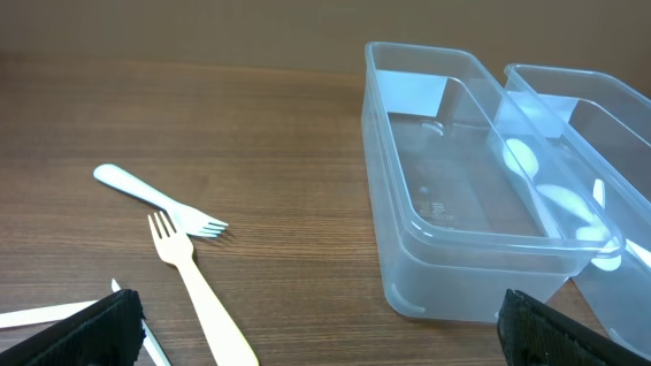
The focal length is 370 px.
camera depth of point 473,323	0.276 meters
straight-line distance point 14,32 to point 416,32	0.598 meters
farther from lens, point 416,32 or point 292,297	point 416,32
